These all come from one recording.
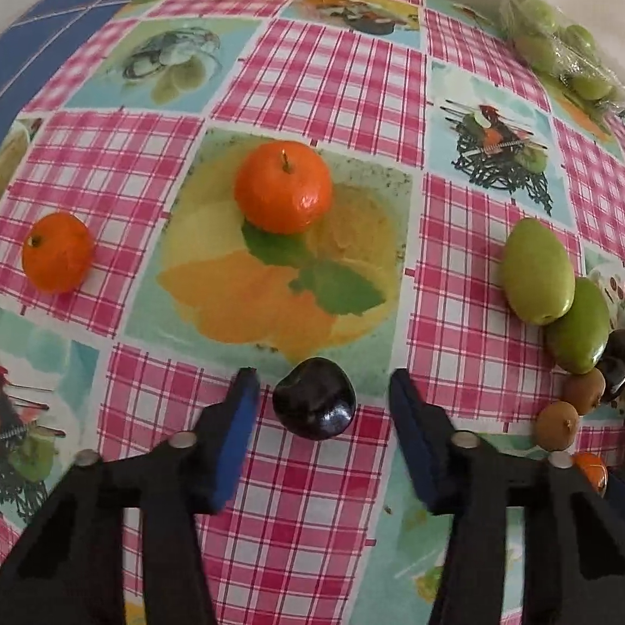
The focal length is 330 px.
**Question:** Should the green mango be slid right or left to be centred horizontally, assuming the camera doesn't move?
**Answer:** left

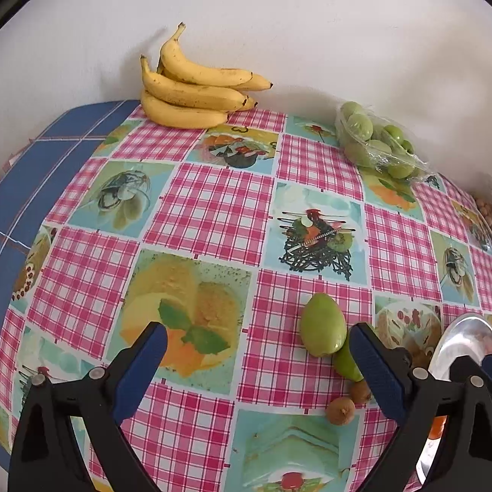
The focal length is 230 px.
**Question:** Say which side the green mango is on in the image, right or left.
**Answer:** right

